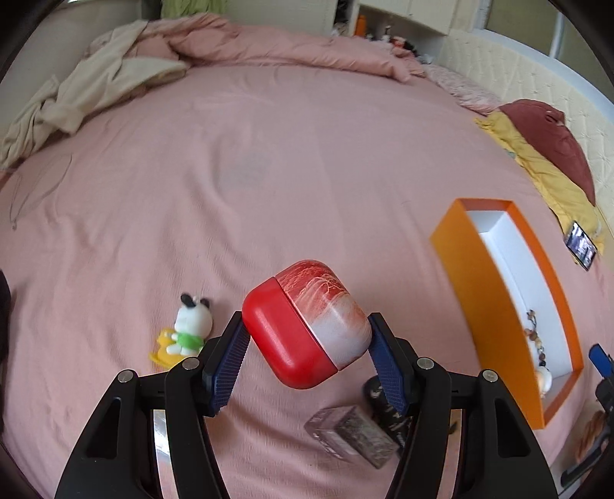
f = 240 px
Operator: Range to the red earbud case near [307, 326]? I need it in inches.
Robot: 3.5
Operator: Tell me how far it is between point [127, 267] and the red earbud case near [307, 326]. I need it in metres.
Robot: 0.193
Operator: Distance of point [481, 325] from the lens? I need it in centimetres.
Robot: 16.7
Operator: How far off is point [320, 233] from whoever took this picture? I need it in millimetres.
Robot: 228
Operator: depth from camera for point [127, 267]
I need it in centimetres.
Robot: 17.9
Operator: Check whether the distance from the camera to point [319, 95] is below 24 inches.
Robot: yep
